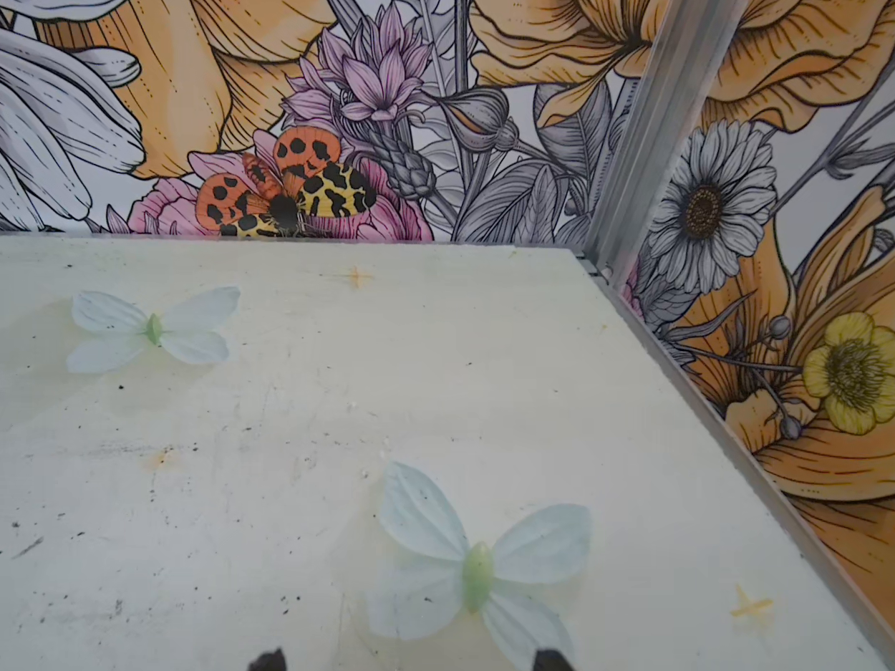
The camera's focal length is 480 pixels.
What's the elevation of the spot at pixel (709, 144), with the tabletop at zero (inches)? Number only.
3.5

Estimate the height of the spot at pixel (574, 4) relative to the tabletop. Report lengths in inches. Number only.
6.2

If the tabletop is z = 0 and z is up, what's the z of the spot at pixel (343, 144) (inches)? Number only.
2.0

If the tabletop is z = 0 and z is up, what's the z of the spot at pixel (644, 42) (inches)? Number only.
5.5

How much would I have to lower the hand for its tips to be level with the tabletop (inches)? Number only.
4.0

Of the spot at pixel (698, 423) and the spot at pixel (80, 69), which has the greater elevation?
spot at pixel (80, 69)

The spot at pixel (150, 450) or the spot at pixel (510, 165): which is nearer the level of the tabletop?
spot at pixel (150, 450)

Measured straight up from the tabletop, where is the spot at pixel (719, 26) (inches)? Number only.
6.3

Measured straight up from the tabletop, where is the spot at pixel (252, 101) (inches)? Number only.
3.1

